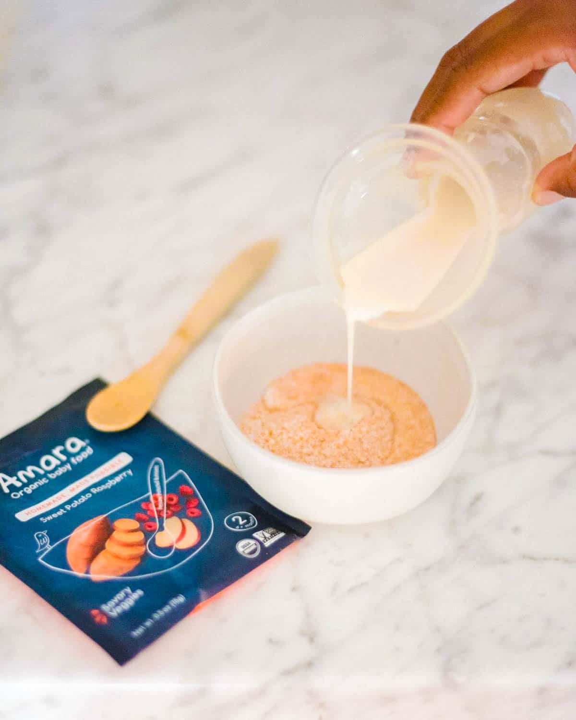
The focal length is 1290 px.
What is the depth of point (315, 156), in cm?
73.8
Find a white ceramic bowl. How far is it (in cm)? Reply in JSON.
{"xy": [325, 342], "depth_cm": 58.7}
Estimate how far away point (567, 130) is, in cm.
56.1
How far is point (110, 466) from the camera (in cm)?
55.0
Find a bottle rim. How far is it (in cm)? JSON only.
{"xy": [388, 148], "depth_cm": 50.8}
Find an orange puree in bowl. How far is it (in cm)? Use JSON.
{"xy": [337, 423], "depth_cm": 54.7}
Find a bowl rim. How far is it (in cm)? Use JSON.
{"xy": [319, 469], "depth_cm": 49.3}
